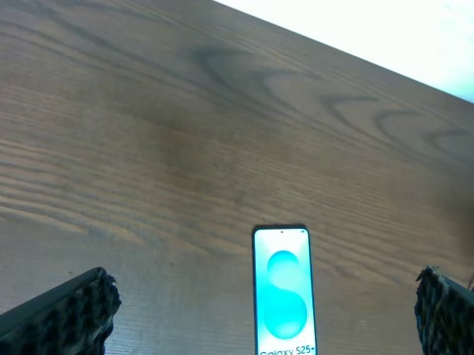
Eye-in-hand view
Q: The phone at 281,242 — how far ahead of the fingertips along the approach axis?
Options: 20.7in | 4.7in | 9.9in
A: 9.9in
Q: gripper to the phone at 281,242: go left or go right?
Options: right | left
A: right
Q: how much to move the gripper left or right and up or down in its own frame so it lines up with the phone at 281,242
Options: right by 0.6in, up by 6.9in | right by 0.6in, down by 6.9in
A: right by 0.6in, down by 6.9in
